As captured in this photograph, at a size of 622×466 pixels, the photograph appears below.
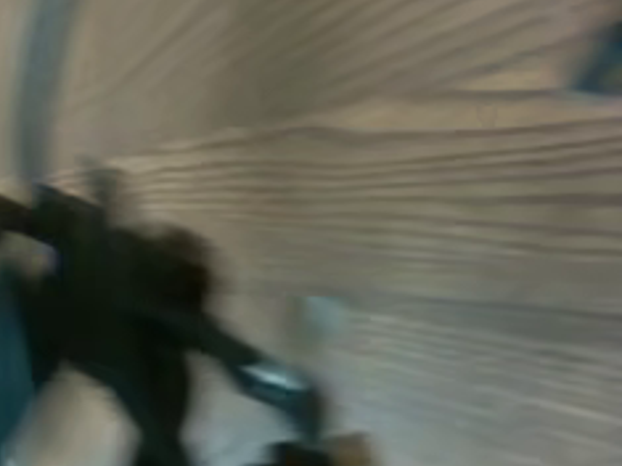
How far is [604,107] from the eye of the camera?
254 mm

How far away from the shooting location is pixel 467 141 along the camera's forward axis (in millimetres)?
295

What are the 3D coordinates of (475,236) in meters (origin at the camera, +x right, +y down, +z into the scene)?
(0.052, 0.002, 0.302)

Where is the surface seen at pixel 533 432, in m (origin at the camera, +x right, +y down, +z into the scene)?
(0.071, 0.066, 0.304)

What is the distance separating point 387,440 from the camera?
0.368 m

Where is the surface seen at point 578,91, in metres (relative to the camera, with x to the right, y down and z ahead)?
(0.071, -0.039, 0.259)

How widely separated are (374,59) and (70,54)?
10.83 inches

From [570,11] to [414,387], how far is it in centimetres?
15.3

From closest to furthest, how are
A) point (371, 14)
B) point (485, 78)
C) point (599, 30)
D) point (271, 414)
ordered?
point (599, 30) < point (485, 78) < point (371, 14) < point (271, 414)

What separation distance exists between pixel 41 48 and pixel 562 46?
40.2cm

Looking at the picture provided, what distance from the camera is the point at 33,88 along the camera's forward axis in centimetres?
59.4

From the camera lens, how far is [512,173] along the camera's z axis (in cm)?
28.4

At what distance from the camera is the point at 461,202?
303mm

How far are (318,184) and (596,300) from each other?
124mm

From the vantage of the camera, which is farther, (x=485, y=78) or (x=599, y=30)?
(x=485, y=78)

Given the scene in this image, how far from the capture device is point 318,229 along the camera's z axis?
367mm

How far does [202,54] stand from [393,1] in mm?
127

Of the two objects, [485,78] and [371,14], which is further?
[371,14]

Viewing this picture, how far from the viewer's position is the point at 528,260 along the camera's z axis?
28.8cm

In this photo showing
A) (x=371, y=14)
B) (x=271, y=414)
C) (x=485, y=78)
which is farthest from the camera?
(x=271, y=414)

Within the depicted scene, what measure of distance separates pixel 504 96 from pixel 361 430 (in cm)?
16.6

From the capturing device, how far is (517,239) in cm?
28.9

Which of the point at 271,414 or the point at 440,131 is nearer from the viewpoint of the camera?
the point at 440,131
